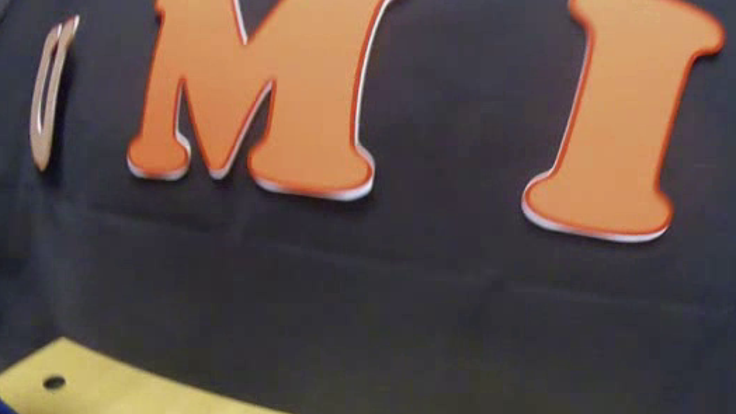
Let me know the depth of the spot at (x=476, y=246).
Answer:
Around 49.1cm.
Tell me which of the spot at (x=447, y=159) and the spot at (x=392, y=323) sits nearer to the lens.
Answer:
The spot at (x=447, y=159).
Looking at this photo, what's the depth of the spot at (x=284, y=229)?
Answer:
Around 56.9cm.
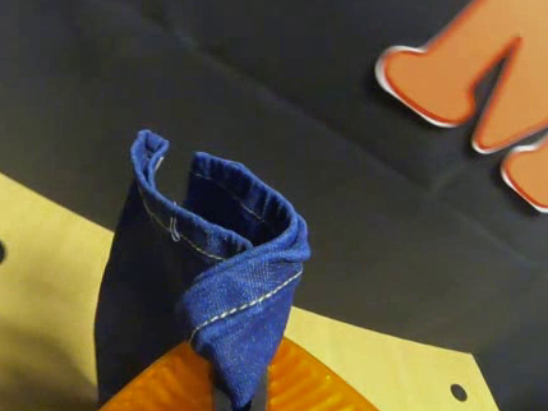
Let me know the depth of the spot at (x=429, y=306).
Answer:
Around 70.0cm.
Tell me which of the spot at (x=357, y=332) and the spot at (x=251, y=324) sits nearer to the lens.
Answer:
The spot at (x=251, y=324).
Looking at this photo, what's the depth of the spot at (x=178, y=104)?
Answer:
Around 43.2cm.
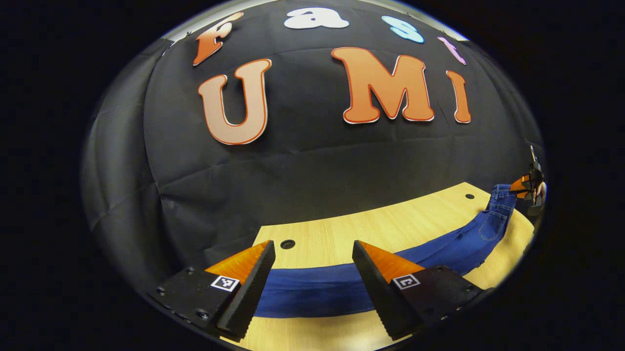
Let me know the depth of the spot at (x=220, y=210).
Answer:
Around 59.5cm.
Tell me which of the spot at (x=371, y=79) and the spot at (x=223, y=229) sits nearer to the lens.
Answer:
The spot at (x=371, y=79).
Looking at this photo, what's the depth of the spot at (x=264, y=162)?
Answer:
Around 52.9cm.
